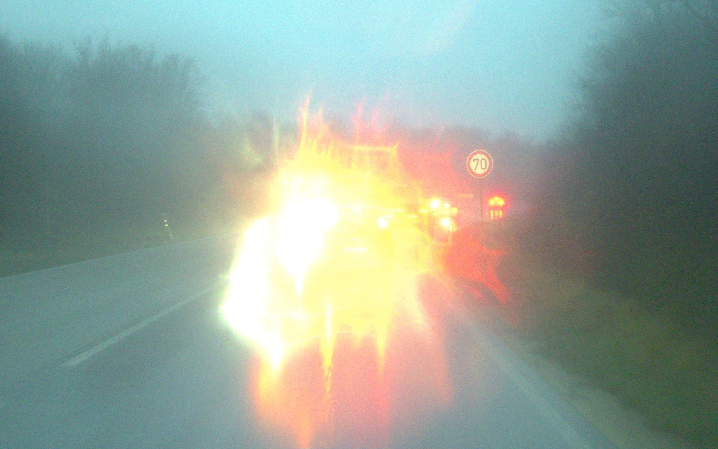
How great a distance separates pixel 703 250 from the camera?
85.2ft

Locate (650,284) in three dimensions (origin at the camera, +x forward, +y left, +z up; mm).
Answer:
(28026, -6424, -1401)

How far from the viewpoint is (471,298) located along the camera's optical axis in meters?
34.2

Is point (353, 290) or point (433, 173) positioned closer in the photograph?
point (353, 290)

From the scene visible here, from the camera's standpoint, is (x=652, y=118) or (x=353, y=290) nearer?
(x=353, y=290)

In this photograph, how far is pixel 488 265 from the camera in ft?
112

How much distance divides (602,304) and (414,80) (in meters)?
17.0

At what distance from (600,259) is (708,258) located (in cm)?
1302

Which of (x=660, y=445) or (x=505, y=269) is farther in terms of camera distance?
(x=505, y=269)

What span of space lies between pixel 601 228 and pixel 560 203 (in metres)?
3.90

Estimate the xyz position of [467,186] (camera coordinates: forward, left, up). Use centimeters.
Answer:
(3419, -296, 89)

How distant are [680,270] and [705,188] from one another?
2647 millimetres

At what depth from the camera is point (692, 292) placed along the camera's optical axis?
77.2 feet

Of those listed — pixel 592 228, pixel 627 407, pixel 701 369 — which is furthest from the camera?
pixel 592 228

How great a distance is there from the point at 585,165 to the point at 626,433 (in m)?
25.4

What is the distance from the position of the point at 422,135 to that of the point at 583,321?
1902 cm

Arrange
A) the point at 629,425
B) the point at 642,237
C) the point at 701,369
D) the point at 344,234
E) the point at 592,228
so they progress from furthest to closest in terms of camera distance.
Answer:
the point at 592,228 → the point at 642,237 → the point at 344,234 → the point at 701,369 → the point at 629,425

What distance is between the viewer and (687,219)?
27.4 meters

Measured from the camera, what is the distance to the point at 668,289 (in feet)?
83.5

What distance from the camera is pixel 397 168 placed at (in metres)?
34.3

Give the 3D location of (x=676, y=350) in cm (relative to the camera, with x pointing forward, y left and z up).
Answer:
(1300, -324, -131)

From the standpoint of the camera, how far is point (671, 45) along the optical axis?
3495 cm

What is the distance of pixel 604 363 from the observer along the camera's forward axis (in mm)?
11836
